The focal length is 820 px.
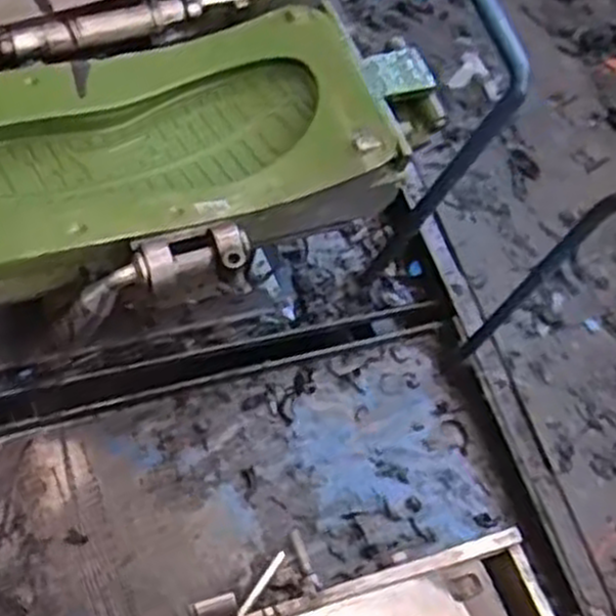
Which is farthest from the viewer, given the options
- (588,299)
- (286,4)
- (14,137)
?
(588,299)

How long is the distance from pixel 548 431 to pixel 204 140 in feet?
1.44

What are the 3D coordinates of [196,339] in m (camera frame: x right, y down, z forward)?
(-0.097, 0.028, 0.709)

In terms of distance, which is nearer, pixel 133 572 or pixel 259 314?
pixel 133 572

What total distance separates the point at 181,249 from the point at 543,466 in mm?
379

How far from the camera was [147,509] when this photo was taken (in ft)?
2.11

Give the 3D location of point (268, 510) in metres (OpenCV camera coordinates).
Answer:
(-0.032, 0.166, 0.663)

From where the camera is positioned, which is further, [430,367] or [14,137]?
[430,367]

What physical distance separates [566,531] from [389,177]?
1.054 ft

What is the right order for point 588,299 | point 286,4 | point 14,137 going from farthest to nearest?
point 588,299 → point 286,4 → point 14,137

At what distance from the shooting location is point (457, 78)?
3.518ft

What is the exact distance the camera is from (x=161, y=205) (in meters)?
0.58

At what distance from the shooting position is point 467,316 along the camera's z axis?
2.594 feet

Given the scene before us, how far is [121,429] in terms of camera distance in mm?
666

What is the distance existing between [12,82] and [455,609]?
1.572 ft

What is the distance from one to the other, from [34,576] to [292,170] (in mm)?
365

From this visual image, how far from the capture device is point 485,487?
0.71m

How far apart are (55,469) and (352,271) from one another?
0.33m

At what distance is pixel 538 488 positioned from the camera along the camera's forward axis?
70.7 cm

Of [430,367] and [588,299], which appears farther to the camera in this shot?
[588,299]

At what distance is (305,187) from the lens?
0.61 metres

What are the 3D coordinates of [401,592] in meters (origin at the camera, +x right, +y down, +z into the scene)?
(0.055, 0.171, 0.492)

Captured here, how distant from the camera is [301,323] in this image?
2.445 feet
